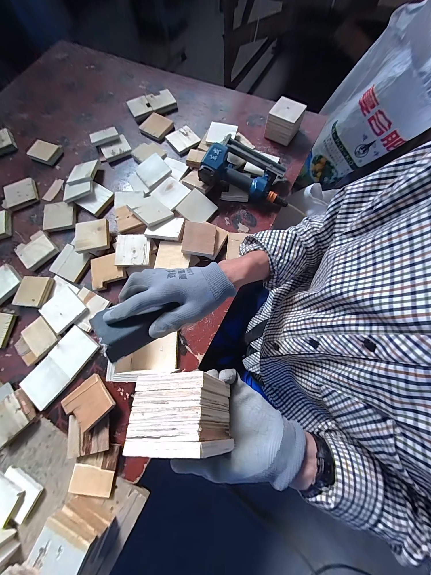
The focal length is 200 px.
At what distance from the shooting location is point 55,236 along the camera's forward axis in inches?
23.54

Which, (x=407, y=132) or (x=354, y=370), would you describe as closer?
(x=354, y=370)

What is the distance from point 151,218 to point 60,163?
0.432 meters

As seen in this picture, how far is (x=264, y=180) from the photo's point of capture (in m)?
0.586

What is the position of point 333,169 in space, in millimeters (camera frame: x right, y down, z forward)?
(630, -633, 1088)

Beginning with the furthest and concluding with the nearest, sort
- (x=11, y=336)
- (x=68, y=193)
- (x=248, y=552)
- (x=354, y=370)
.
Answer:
(x=248, y=552) > (x=68, y=193) > (x=11, y=336) > (x=354, y=370)

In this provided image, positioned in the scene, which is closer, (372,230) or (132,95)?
(372,230)

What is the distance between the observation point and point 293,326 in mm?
318

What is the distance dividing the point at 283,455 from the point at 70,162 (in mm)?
938

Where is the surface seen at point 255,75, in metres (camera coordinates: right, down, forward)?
(0.377, -2.024, 1.938)

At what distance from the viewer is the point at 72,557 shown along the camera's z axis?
34.9 cm

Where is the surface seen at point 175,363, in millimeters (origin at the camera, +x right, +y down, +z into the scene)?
(-93, 177, 476)

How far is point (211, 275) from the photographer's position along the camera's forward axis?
28.6 cm

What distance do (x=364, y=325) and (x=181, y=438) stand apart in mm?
219

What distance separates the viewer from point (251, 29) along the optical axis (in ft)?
3.644

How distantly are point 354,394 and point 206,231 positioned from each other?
0.458 meters

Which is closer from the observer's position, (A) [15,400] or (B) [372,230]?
(B) [372,230]

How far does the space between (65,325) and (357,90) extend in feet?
4.787

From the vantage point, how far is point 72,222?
1.946 feet

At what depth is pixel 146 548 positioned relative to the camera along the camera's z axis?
0.822 metres

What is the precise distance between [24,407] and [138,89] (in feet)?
3.501

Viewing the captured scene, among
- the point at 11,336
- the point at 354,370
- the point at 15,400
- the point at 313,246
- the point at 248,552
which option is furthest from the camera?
the point at 248,552

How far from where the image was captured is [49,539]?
354 millimetres
